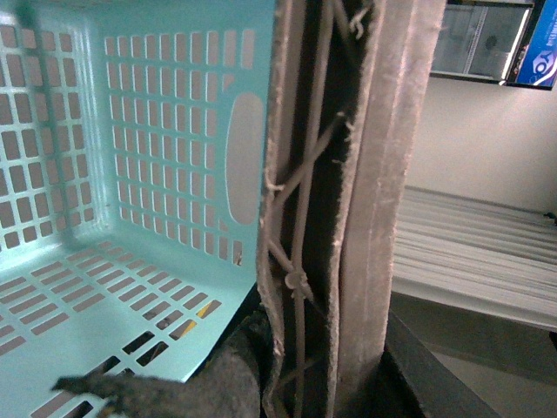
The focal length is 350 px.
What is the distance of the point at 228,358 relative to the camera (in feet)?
0.220

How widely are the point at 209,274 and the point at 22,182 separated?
17.8cm

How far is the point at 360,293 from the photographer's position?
0.073 metres

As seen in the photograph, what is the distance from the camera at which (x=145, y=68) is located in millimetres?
287

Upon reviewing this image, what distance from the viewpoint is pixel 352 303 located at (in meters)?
0.073

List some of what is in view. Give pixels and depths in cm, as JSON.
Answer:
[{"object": "basket", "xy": [130, 173], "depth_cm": 33.6}]

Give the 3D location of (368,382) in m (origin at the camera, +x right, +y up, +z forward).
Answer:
(0.020, -0.037, 0.075)

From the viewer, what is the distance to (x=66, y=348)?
245 millimetres

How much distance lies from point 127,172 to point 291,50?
30.6cm

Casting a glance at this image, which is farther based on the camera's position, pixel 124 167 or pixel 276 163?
pixel 124 167

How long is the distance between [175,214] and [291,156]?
273 millimetres

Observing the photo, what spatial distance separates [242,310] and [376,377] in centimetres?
3.5

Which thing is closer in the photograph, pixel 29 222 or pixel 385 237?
pixel 385 237

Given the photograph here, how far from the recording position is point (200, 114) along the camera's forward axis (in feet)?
0.913

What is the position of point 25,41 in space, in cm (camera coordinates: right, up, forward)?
(-19.4, 13.2, 26.5)

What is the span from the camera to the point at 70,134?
311 millimetres

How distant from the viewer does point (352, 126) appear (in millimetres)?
70
